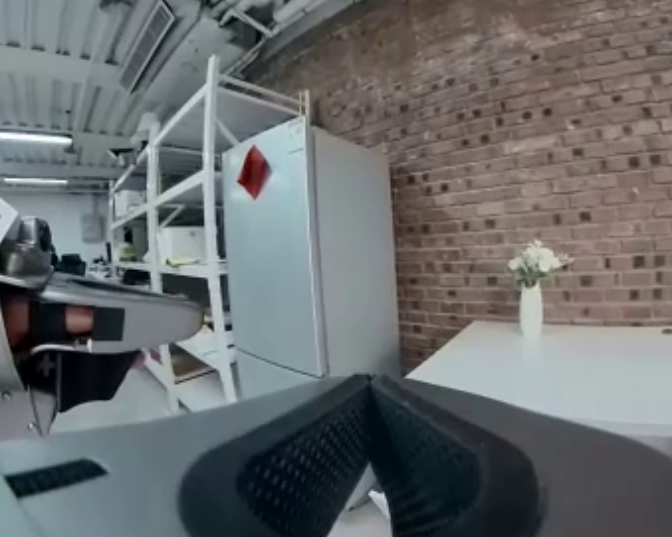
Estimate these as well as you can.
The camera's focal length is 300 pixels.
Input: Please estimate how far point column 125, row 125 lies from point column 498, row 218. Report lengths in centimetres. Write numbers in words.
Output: Four hundred seventy-three centimetres
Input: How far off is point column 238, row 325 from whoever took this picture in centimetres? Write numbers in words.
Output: One hundred twenty-two centimetres
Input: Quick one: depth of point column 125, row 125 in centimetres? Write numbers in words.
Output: Three hundred fifty-five centimetres
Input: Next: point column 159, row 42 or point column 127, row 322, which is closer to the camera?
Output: Point column 127, row 322
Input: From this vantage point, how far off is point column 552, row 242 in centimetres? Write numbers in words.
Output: Ninety-two centimetres
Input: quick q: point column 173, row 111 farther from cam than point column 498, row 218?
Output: Yes
